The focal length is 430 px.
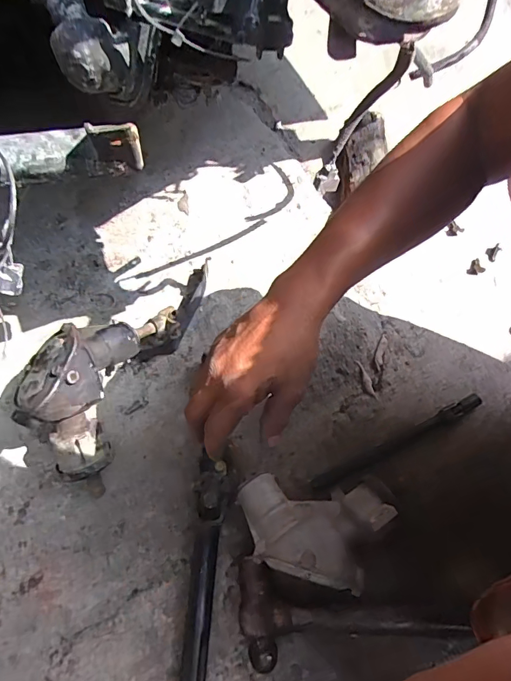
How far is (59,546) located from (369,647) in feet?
1.242

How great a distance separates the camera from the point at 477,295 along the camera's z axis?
2.295 feet

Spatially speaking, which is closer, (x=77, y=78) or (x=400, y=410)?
(x=77, y=78)

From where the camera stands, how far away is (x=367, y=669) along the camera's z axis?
486mm

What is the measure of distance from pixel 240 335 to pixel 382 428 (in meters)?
0.333

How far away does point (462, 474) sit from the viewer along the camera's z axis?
57.5cm

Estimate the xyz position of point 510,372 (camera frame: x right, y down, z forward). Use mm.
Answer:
(369, 46, 623)

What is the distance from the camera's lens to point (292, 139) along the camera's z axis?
0.819m

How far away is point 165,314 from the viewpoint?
0.604 m

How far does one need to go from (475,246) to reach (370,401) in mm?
323

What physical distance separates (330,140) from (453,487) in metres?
0.633

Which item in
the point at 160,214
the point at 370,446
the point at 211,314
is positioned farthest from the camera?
the point at 160,214

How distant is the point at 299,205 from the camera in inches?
28.74

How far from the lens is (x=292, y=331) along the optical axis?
335mm

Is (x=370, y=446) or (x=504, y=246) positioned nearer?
(x=370, y=446)

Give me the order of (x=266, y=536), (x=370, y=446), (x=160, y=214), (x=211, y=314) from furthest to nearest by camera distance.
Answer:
(x=160, y=214) > (x=211, y=314) > (x=370, y=446) > (x=266, y=536)

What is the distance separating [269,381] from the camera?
0.332 metres

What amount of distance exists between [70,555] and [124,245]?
446mm

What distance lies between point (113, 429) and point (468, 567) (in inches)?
18.64

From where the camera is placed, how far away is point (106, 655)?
49.0cm

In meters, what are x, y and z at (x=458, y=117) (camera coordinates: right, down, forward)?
(0.166, -0.183, 0.352)

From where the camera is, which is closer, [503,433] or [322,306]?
[322,306]

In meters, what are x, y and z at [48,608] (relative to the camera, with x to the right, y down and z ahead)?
(-0.231, 0.299, 0.476)
